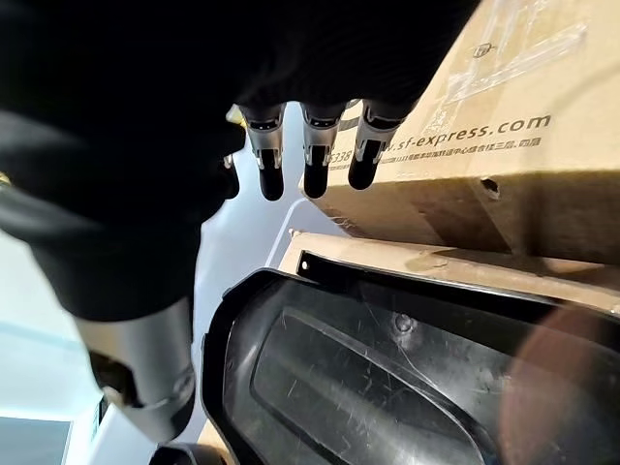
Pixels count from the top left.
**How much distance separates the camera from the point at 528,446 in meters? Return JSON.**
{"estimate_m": 0.107}

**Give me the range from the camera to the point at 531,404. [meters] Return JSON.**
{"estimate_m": 0.111}

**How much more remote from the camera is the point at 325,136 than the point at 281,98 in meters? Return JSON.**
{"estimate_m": 0.052}

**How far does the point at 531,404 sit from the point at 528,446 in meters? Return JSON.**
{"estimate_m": 0.014}

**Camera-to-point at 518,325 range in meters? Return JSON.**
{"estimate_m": 0.124}

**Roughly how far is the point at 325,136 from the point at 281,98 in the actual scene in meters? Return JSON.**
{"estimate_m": 0.056}

